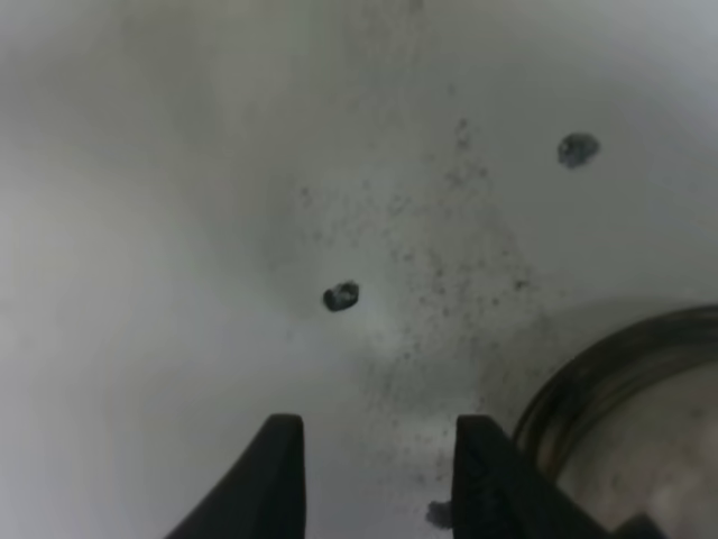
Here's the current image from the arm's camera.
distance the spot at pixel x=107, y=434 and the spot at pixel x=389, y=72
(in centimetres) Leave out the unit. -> 11.3
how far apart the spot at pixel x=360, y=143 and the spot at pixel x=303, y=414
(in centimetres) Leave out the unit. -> 6.8
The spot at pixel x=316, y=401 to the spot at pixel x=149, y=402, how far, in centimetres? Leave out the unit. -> 4.2
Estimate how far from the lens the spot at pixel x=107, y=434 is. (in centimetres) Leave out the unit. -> 17.4
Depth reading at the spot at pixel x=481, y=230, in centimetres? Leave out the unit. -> 15.4
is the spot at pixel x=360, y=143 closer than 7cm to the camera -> no
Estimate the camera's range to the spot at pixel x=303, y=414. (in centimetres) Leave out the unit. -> 17.0
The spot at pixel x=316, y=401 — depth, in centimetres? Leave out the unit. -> 16.9
